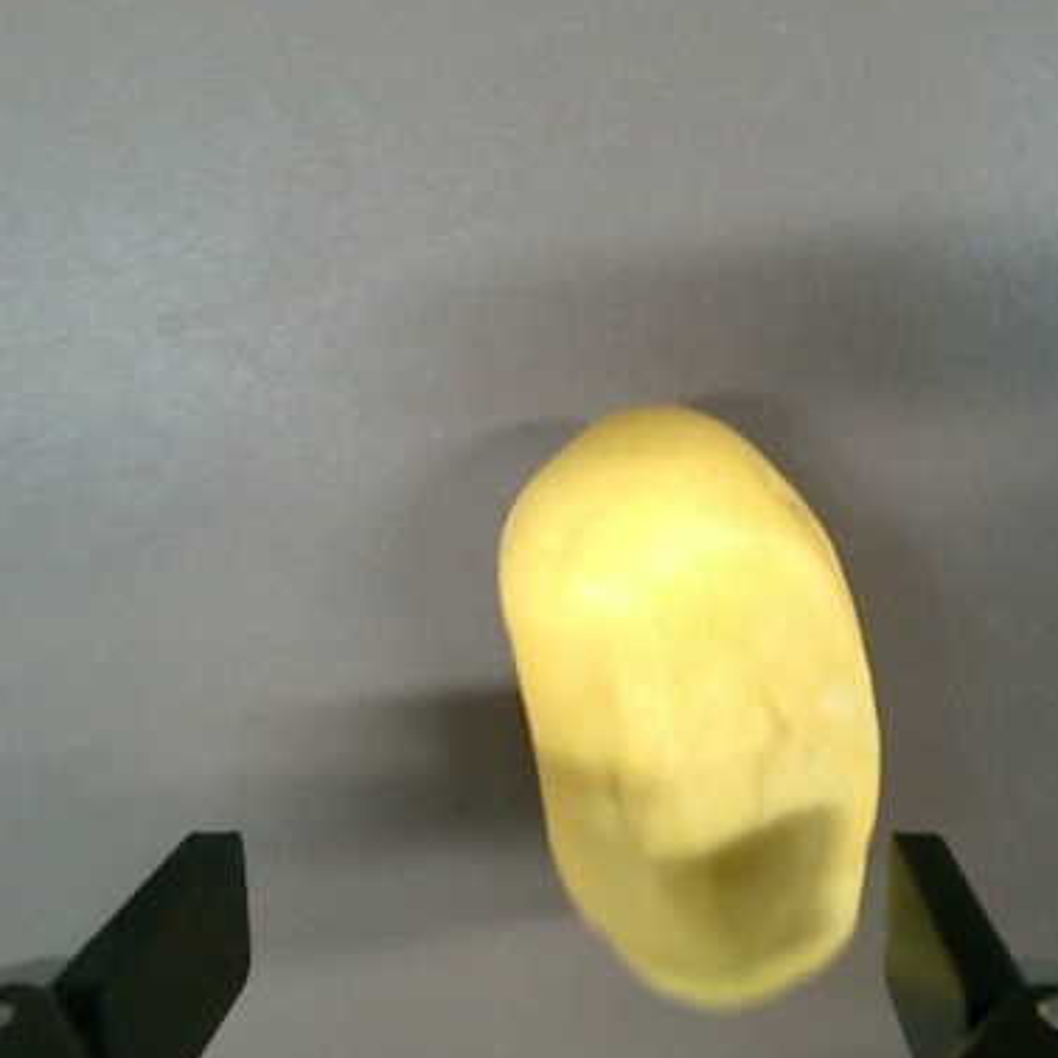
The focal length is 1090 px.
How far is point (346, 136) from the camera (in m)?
0.18
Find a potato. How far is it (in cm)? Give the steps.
Position in the image: (680, 621)
Opposite edges: (534, 738), (867, 671)
Size in the image = √((867 − 534)² + (738 − 671)²) = 340 px
Actual size ≈ 4.9 cm
Distance from the camera = focal length × actual size / size in the image = 1090 × 4.9 / 340 = 15.7 cm
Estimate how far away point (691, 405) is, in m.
0.19
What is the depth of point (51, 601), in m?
0.19
